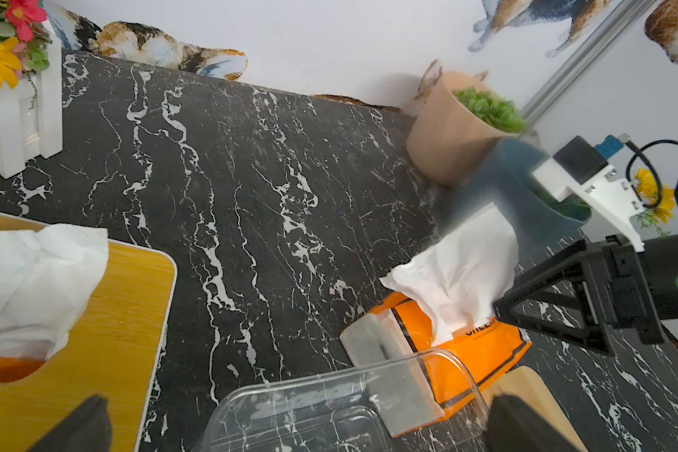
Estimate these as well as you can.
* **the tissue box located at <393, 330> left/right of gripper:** right
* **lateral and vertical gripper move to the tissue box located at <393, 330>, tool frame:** right: 74 mm and down: 156 mm
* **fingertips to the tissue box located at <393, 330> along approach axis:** 183 mm
